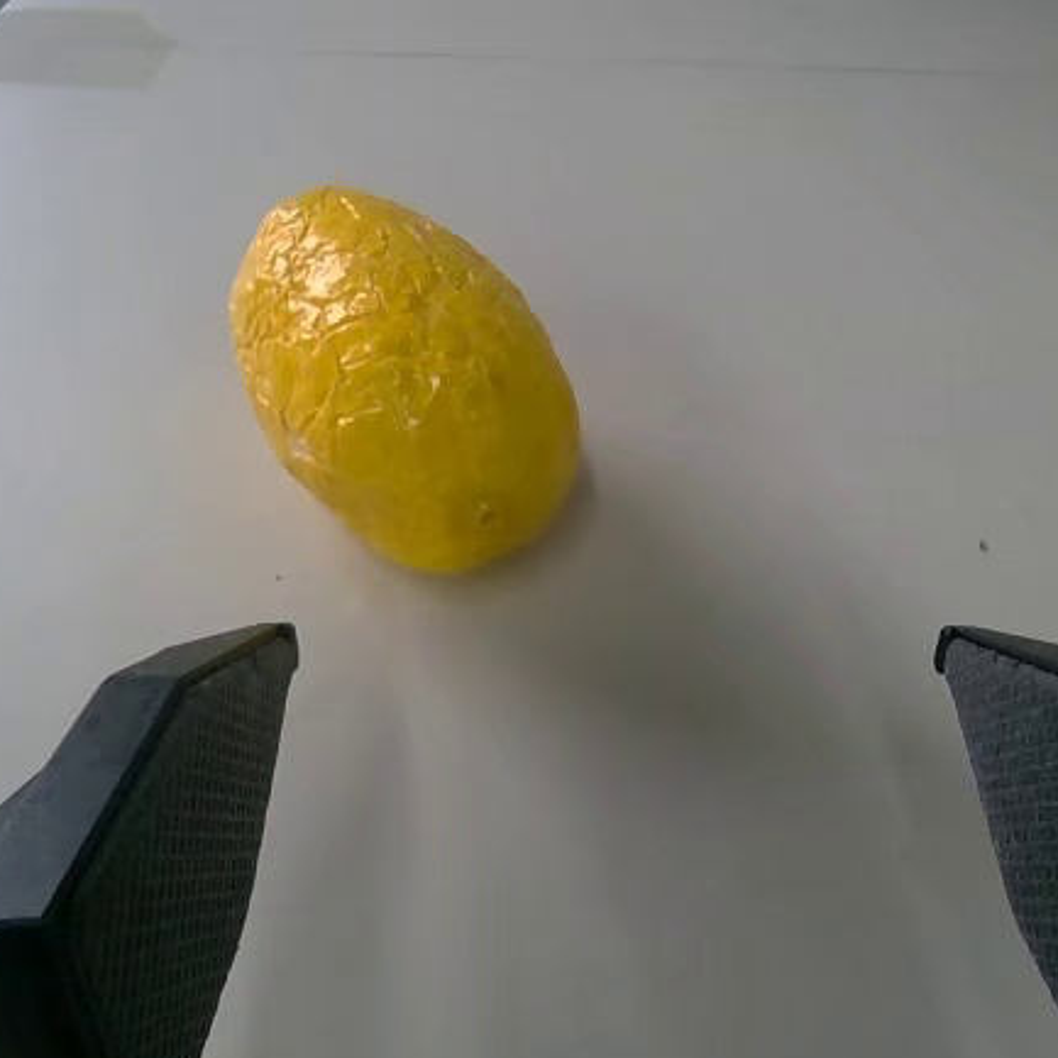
[INFO] the bumpy yellow lemon at (401,372) aperture needed: 4.5 cm
[INFO] viewer distance to the bumpy yellow lemon at (401,372): 13.9 cm
